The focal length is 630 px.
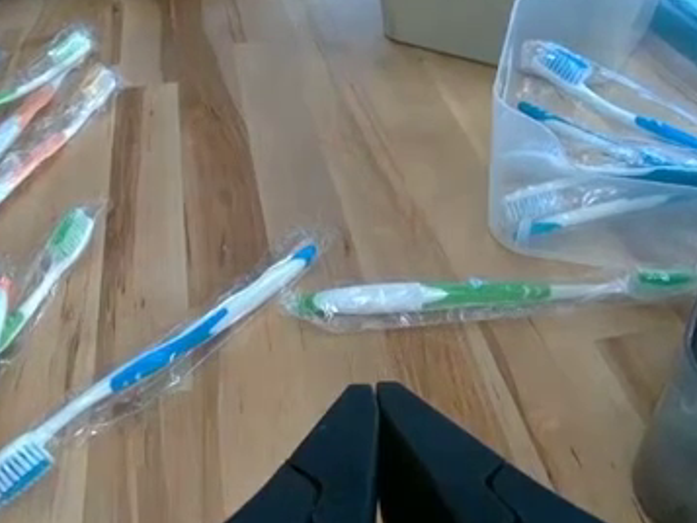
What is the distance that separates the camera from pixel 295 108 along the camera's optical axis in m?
0.435

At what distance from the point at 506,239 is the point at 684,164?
0.093 meters

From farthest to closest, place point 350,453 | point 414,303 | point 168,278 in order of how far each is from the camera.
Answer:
point 168,278 > point 414,303 > point 350,453

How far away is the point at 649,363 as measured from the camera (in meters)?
0.276

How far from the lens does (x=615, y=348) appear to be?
0.283 metres

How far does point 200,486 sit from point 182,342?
6.8cm

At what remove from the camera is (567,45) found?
1.268 feet

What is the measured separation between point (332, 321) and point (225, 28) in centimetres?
33.5

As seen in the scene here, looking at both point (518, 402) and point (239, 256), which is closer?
point (518, 402)

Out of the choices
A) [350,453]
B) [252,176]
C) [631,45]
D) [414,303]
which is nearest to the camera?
[350,453]

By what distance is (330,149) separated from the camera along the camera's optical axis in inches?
15.72

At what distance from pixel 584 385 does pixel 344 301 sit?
110 millimetres

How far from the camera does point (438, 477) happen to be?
0.070 meters

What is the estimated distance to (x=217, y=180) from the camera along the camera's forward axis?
378 mm

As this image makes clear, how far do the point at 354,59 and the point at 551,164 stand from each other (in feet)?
0.663

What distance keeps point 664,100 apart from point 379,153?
19.7cm

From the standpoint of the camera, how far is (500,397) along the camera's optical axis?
0.265 meters

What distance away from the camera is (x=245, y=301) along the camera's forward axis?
0.296m

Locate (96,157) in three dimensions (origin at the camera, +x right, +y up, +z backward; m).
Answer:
(-0.159, 0.066, -0.399)

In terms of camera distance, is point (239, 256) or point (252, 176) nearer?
point (239, 256)

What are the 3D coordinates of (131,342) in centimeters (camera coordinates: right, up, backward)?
(-10.1, -3.8, -28.9)

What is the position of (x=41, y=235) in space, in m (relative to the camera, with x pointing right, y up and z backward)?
(-0.170, 0.015, -0.346)
